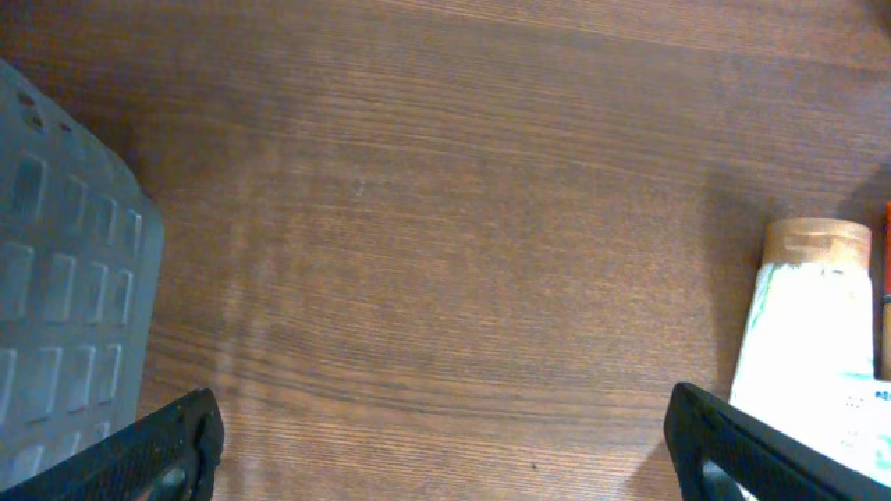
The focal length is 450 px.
[request] In this image, is the grey basket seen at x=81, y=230 less than 9 centimeters from the tips of the fingers?
[reply] no
